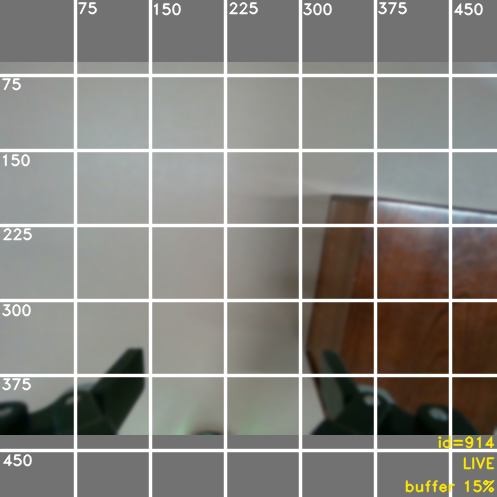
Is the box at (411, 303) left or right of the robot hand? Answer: right
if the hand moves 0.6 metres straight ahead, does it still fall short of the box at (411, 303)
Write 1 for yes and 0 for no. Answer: 0
